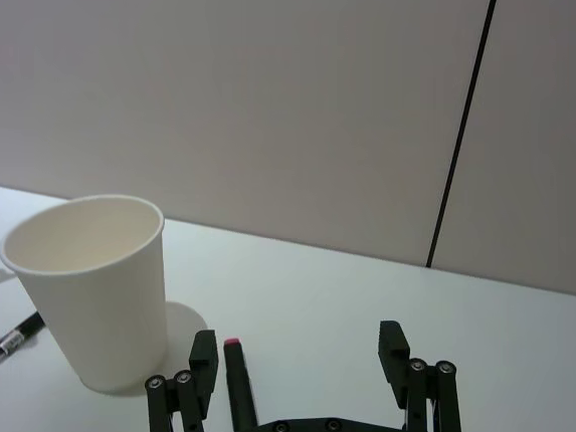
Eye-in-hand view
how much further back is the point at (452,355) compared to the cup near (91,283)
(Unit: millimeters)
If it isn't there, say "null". 112 millimeters farther.
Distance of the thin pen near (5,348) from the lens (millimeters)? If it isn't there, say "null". The depth is 294 millimeters.
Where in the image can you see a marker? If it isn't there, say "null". (236,378)
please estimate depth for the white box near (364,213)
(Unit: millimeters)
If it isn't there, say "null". null
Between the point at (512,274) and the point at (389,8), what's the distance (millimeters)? About 262 millimeters, straight-line.
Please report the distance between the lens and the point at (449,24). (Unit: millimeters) 286 millimeters or so.
